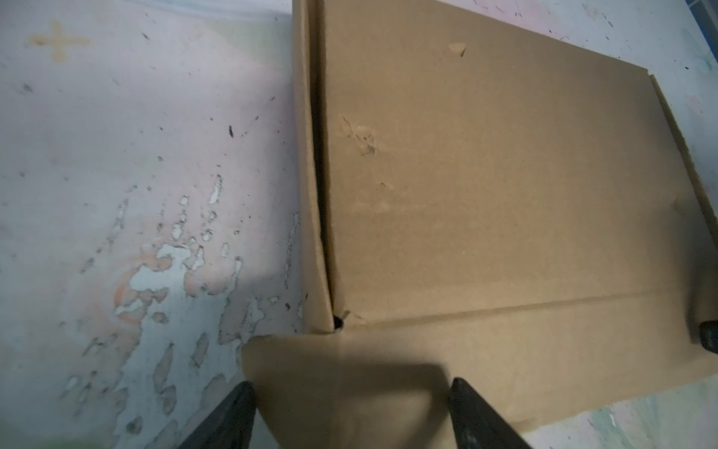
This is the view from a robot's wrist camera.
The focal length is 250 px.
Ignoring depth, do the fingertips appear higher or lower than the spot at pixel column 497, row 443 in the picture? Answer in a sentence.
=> The fingertips are higher in the picture.
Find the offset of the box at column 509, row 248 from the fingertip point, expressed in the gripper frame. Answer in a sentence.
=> Your fingertips get to the box if you move the hand 2.9 in to the right, 1.2 in up and 1.6 in forward.
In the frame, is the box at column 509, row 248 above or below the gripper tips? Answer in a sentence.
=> The box at column 509, row 248 appears above the gripper tips in the frame.
